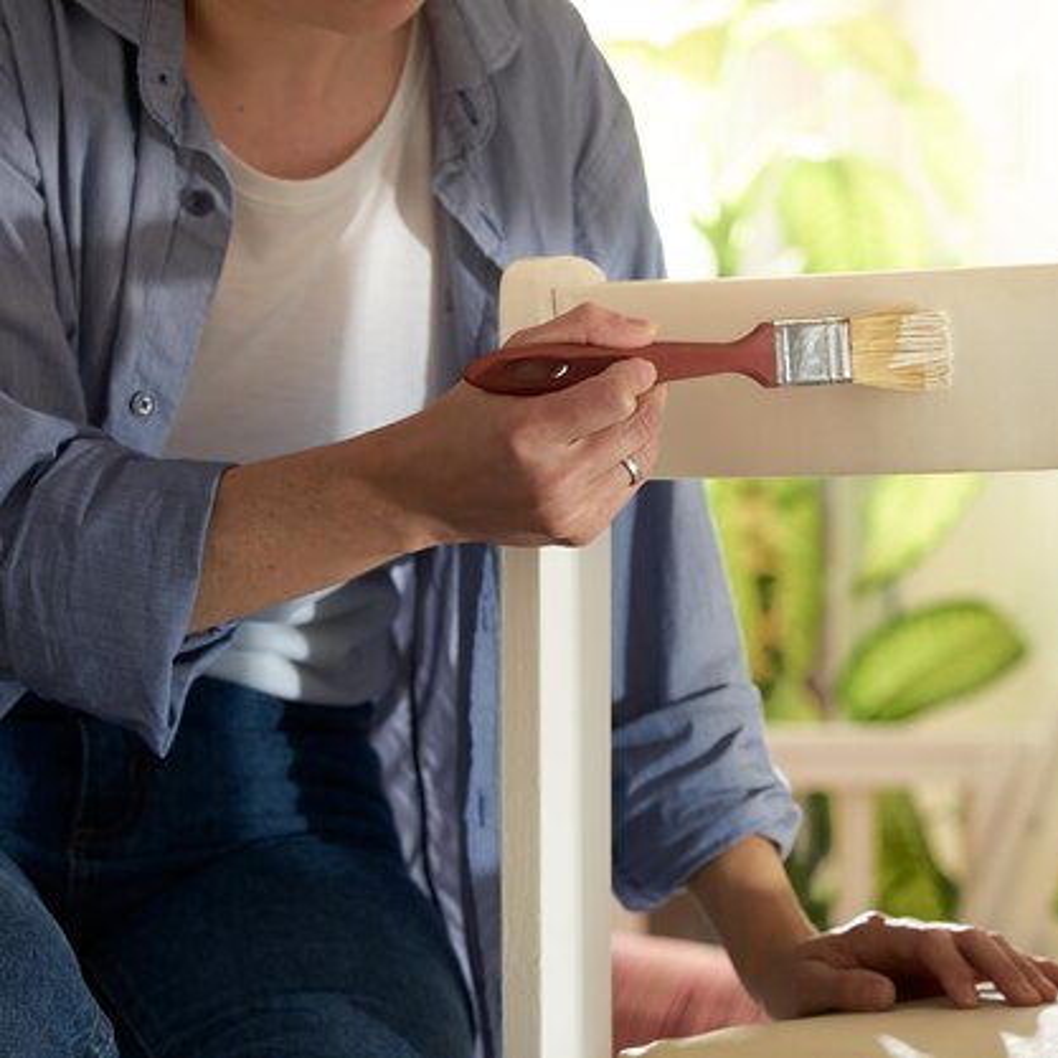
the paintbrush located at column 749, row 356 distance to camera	1.69 m
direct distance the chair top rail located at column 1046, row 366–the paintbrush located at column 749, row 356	0.13 m
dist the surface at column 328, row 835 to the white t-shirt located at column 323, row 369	0.25 m
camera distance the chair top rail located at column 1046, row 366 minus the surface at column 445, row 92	-0.43 m
